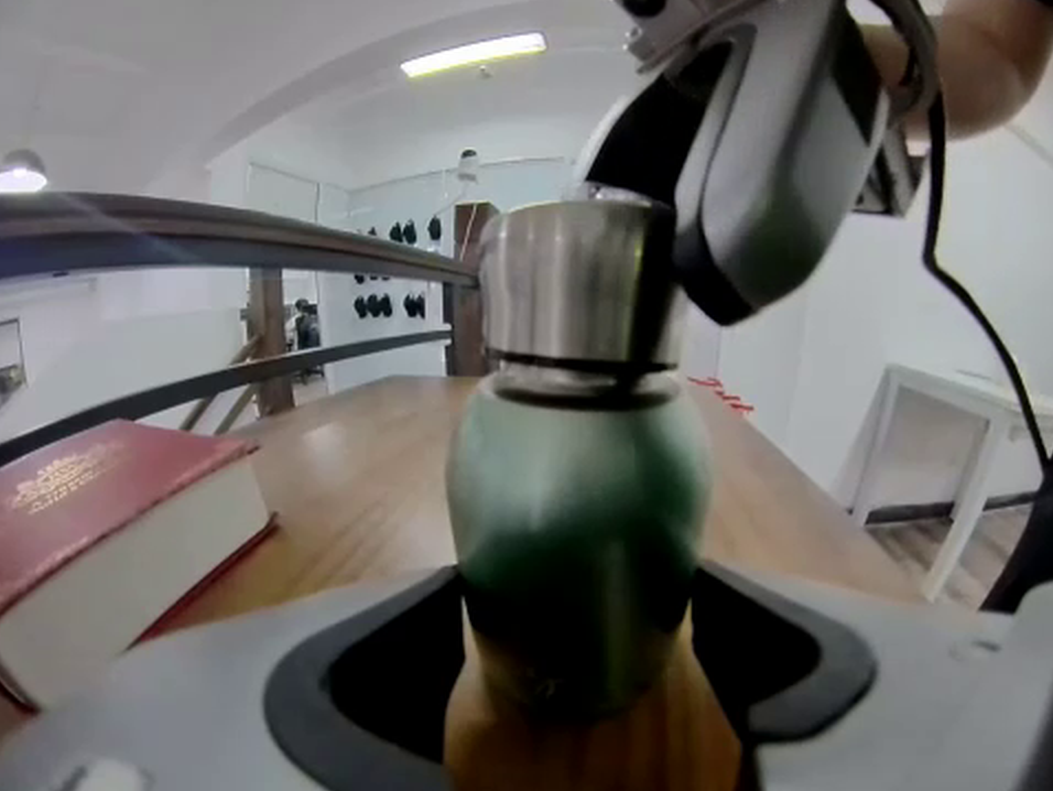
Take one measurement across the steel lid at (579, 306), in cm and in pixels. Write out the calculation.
Real size ≈ 3.8 cm
Edge pixels: (571, 198), (584, 371)
Size in the image = √((584 − 571)² + (371 − 198)²) = 173 px
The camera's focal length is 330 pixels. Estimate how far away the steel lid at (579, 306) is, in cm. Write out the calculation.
Depth = focal length × real size ÷ size in the image = 330 × 3.8 ÷ 173 = 7.2 cm
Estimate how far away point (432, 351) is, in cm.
306.9
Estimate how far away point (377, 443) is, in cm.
28.9
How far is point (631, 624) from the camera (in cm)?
8.2
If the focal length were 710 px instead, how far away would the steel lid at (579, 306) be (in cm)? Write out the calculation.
Depth = focal length × real size ÷ size in the image = 710 × 3.8 ÷ 173 = 15.6 cm
